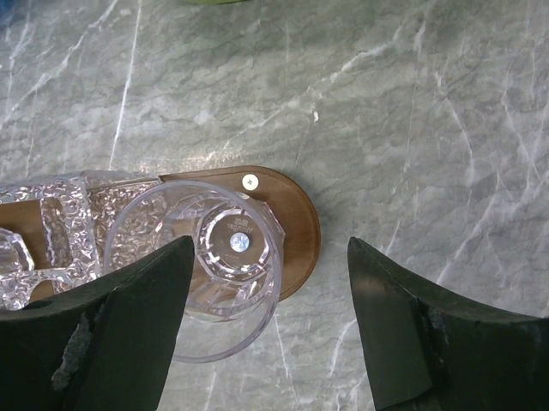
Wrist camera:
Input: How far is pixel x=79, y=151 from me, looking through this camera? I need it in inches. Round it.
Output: 11 inches
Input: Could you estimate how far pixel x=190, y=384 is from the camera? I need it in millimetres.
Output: 280 millimetres
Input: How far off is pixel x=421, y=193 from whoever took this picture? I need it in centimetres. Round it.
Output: 25 centimetres
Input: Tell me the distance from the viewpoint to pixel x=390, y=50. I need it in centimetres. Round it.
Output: 24 centimetres
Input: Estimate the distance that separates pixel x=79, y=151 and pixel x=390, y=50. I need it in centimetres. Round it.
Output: 26 centimetres
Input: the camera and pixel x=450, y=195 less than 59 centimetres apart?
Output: yes
